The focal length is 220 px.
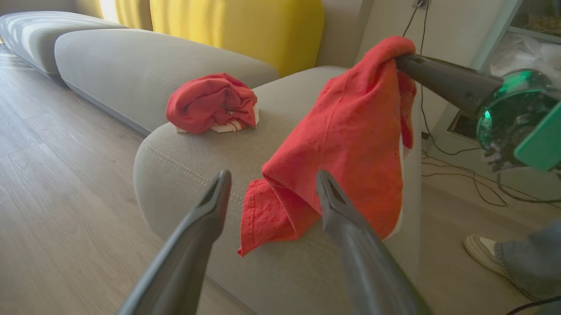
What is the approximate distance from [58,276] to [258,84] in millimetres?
860

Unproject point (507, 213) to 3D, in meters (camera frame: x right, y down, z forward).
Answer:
(1.009, 0.274, 0.885)

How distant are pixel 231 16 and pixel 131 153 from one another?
0.840 m

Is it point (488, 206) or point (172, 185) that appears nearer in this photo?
point (172, 185)

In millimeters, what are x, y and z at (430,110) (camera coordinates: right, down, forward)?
(892, -238, 1236)

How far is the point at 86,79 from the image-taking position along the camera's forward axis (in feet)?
3.262

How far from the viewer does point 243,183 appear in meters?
0.346

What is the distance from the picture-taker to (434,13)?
107.7 centimetres

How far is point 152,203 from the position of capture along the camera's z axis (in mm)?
433

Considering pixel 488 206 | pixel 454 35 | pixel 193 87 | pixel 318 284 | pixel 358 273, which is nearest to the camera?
pixel 358 273

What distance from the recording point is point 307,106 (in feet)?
1.817

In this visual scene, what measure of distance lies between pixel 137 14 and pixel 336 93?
1923 mm

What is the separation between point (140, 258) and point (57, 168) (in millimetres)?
558

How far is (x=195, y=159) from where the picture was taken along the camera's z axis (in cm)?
38.3

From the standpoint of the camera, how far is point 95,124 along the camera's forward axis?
1042 millimetres

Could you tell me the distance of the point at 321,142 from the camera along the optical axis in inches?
6.53

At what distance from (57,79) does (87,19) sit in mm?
499

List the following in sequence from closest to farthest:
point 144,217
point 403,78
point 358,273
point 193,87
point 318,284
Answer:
1. point 358,273
2. point 403,78
3. point 318,284
4. point 193,87
5. point 144,217

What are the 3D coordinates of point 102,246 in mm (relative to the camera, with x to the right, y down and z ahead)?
(-479, 262, 566)

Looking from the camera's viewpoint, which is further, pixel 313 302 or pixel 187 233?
pixel 313 302

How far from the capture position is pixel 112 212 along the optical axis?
2.158 feet

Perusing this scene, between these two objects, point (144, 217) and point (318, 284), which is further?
point (144, 217)

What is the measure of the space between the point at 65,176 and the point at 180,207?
0.702 m
